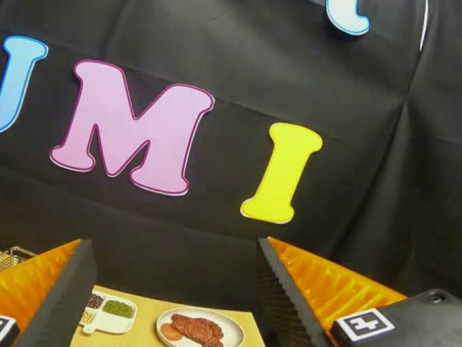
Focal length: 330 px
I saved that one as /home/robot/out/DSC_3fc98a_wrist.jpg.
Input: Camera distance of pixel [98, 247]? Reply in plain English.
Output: About 32.1 inches from the camera.
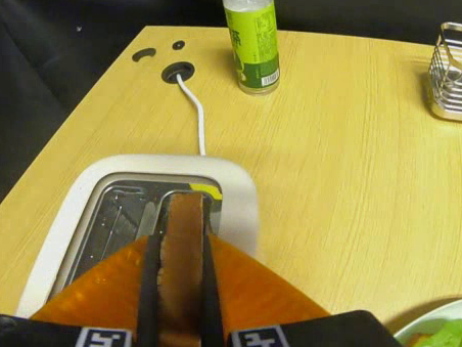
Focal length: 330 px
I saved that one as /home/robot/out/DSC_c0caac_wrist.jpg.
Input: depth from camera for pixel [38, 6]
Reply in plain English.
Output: 22.9 inches or so.
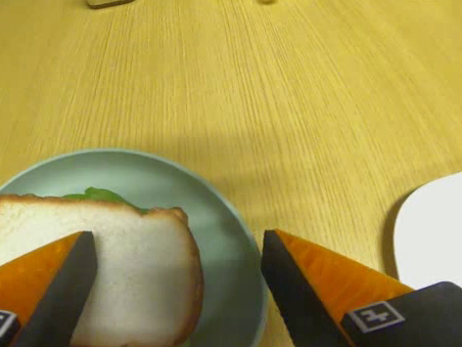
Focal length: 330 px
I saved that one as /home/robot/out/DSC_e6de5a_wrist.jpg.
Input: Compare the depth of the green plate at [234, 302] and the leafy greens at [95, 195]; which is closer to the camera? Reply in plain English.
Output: The green plate, by the look of it.
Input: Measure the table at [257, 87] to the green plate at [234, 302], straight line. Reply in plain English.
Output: About 7.5 inches.
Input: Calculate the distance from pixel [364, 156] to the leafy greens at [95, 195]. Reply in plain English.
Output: 7.4 inches or so.
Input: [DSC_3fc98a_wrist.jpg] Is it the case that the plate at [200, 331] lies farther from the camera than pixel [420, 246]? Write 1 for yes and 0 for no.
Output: 0
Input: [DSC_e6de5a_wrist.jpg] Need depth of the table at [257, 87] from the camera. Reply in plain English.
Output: About 10.6 inches from the camera.
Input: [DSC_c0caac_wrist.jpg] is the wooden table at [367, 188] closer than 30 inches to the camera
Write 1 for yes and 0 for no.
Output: 1
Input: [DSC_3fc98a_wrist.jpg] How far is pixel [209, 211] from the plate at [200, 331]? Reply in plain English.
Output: ~13.7 inches
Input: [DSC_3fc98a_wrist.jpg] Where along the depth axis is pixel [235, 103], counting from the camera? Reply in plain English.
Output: Close to 32.1 inches.
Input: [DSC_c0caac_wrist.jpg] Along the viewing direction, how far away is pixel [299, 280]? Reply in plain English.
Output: Approximately 11.4 inches.
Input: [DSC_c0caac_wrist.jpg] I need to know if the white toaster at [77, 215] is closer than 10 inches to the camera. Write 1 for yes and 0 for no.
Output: 1
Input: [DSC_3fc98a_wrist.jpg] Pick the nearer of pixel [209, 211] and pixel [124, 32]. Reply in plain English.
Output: I'd say pixel [124, 32].
